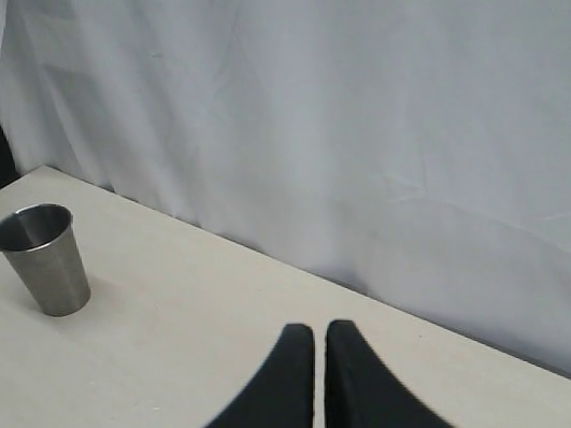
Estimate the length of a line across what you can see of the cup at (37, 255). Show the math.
True size ≈ 14.2 cm
Edge pixels: (26, 208), (52, 316)
Apparent size = sqrt((52 - 26)^2 + (316 - 208)^2) = 111 px
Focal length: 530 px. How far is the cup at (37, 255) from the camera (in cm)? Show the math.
Distance from the camera = focal length * true size / apparent size = 530 * 14.2 / 111 = 67.8 cm
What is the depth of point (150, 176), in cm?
82.7
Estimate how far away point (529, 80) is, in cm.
45.7
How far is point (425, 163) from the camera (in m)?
0.558
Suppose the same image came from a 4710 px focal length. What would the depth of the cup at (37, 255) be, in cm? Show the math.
Distance from the camera = focal length * true size / apparent size = 4710 * 14.2 / 111 = 602.5 cm
